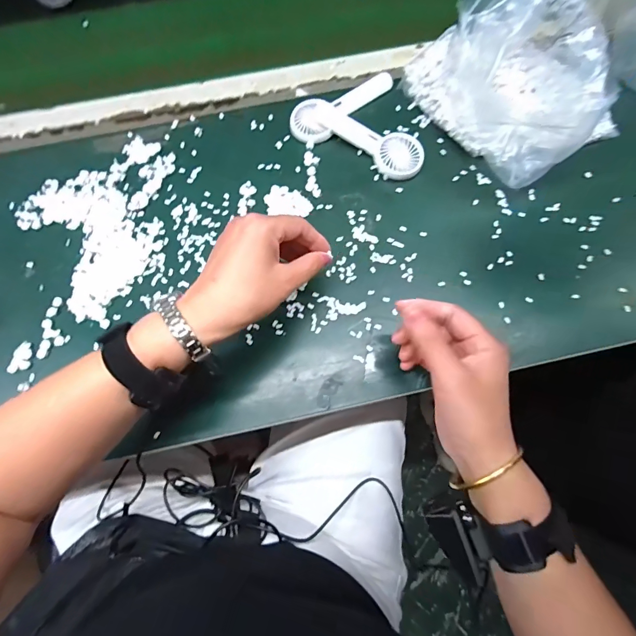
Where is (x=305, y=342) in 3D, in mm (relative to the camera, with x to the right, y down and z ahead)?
(-13, 26, 397)

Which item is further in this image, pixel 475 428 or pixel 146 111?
pixel 146 111

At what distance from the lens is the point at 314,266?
32.6 cm

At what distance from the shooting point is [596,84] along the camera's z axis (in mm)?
378

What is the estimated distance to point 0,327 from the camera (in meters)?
0.41

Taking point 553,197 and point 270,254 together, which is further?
point 553,197

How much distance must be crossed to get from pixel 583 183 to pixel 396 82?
262 millimetres

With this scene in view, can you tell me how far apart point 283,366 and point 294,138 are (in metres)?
0.28

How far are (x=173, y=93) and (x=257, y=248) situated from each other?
1.134ft

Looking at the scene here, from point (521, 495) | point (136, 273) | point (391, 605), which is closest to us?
point (521, 495)

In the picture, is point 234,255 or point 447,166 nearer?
point 234,255

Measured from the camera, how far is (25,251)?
17.12 inches

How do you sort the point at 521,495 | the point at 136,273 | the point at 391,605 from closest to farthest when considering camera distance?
the point at 521,495, the point at 136,273, the point at 391,605

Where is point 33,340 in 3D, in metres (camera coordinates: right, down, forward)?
(-0.299, 0.024, 0.397)

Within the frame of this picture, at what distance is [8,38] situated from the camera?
53.4 centimetres

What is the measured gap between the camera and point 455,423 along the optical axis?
0.29 meters

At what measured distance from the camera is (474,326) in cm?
30.7

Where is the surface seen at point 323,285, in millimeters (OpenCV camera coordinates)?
(7, -36, 416)

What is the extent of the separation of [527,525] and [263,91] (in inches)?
21.45

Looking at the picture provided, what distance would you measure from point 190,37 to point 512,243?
1.805ft

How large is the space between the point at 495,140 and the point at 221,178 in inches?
12.06

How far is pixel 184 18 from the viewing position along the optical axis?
1.825 ft

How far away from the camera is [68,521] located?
48.3 centimetres
